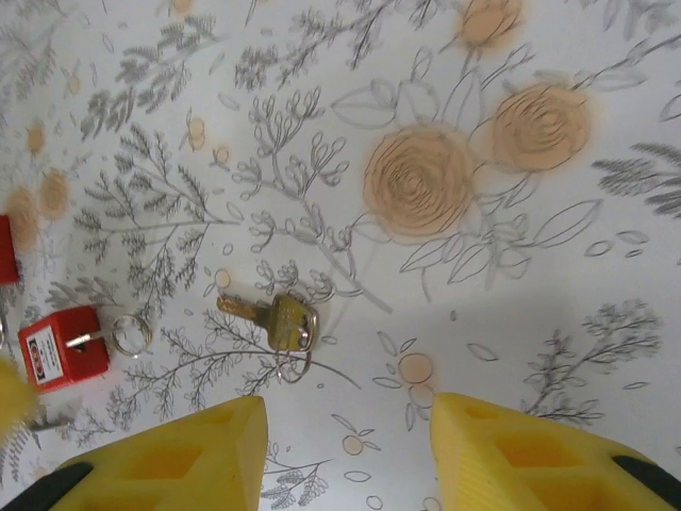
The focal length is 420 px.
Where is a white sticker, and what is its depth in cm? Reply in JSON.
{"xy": [40, 343], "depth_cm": 22.2}
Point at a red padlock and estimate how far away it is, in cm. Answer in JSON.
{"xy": [55, 366], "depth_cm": 21.7}
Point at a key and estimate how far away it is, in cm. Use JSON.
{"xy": [289, 322], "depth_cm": 17.0}
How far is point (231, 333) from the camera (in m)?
0.187
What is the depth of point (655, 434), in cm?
11.6
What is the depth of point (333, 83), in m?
0.156
